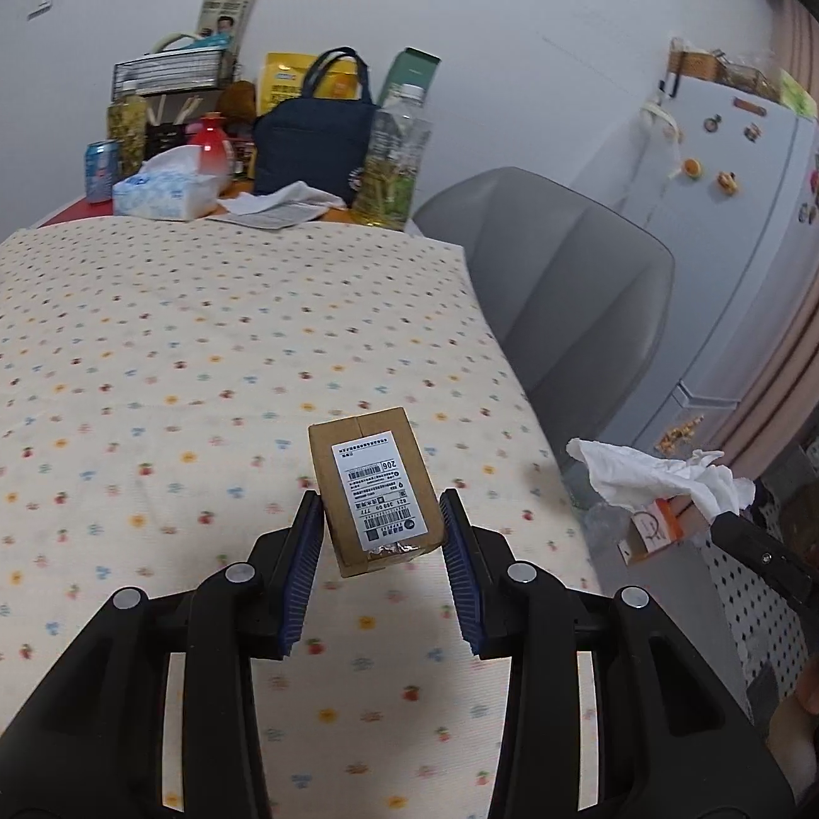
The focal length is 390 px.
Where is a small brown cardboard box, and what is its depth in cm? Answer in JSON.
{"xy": [352, 558], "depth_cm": 10.1}
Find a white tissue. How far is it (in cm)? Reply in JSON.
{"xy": [170, 189], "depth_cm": 39.4}
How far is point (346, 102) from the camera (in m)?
0.483
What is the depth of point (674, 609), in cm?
91.7
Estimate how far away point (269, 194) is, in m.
0.546
